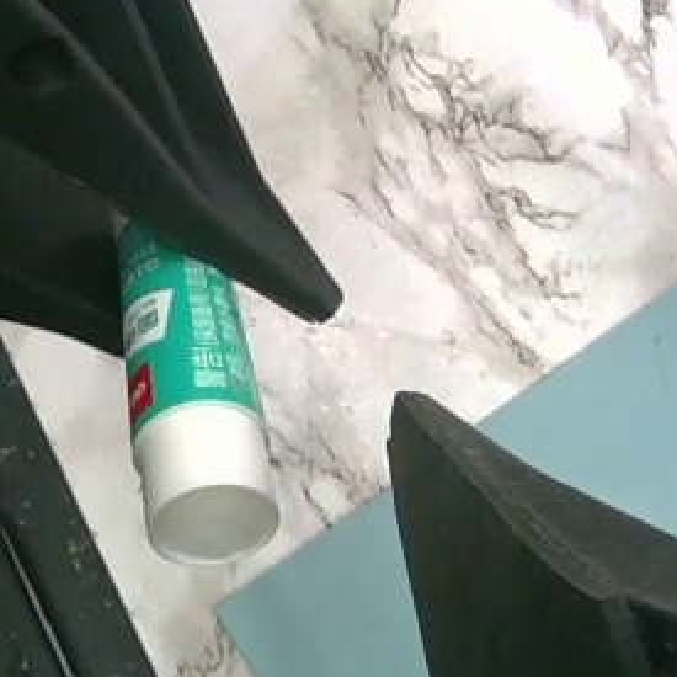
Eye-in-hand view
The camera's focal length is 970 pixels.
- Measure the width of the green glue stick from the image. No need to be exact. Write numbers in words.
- Two centimetres.
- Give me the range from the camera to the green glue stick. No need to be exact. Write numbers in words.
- Thirteen centimetres.
